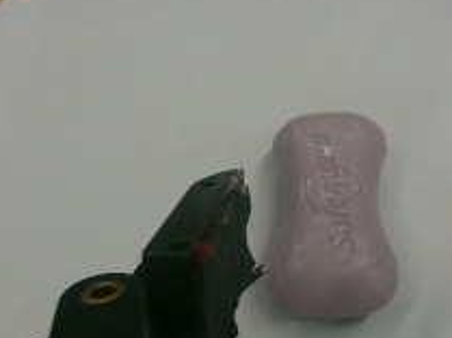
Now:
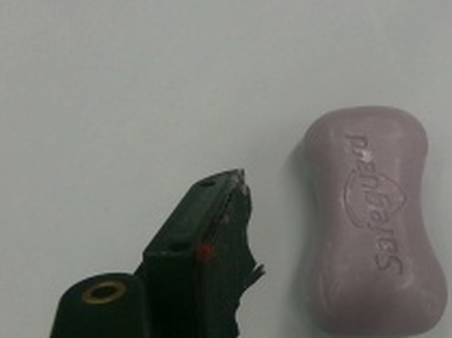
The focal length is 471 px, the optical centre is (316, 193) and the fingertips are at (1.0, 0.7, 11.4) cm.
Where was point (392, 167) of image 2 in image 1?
[350, 161]
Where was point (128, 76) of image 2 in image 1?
[121, 89]
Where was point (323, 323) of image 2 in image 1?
[280, 300]
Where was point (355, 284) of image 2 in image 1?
[310, 262]
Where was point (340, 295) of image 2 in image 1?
[296, 272]
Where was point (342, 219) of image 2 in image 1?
[301, 205]
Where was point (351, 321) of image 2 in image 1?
[306, 298]
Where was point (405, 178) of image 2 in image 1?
[362, 171]
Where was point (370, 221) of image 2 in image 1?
[327, 207]
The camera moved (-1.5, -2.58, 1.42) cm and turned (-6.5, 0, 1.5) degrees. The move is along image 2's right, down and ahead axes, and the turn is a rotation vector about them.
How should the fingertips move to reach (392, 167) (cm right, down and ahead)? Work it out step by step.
Match in image 1: (350, 161)
Lens distortion: small
Corrected for the turn = (350, 161) rotated by (6.5, 0, -1.5) degrees = (349, 106)
Disparity in y = 106 − 167 = -61 px
Pixels from centre = 106 − 193 = -87 px
Depth = (focal length × move down − pixels from centre × move ahead) / disparity = (471 × (-2.58) − (-87) × 1.42) / (-61) = (-1215.18 − (-123.54)) / (-61) = -1091.64 / (-61) = 17.9 cm
Right of the camera = (x − centre x) × depth / focal length = (392 − 316) × 17.9 / 471 = 2.9 cm
Down from the camera = (y − centre y) × depth / focal length = (167 − 193) × 17.9 / 471 = -1.0 cm
Offset = (right, down, depth) − fingertips = (2.9, -1.0, 17.9) − (1.0, 0.7, 11.4) = (1.9, -1.7, 6.5) cm
If I closed now, would that point be between the fingertips? no
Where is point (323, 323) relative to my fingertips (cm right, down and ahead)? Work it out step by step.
Match in image 1: (280, 300)
Lens distortion: small
Corrected for the turn = (280, 300) rotated by (6.5, 0, -1.5) degrees = (283, 246)
Disparity in y = 246 − 323 = -77 px
Pixels from centre = 246 − 193 = 53 px
Depth = (focal length × move down − pixels from centre × move ahead) / disparity = (471 × (-2.58) − 53 × 1.42) / (-77) = (-1215.18 − 75.26) / (-77) = -1290.44 / (-77) = 16.8 cm
Right of the camera = (x − centre x) × depth / focal length = (323 − 316) × 16.8 / 471 = 0.2 cm
Down from the camera = (y − centre y) × depth / focal length = (323 − 193) × 16.8 / 471 = 4.6 cm
Offset = (right, down, depth) − fingertips = (0.2, 4.6, 16.8) − (1.0, 0.7, 11.4) = (-0.8, 3.9, 5.4) cm
If I closed now, would that point be between the fingertips? no
